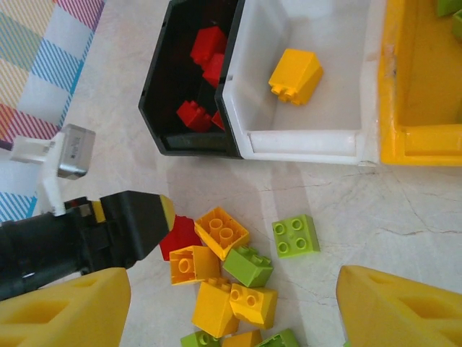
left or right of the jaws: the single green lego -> Right.
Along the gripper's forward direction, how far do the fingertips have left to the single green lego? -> 0.122 m.
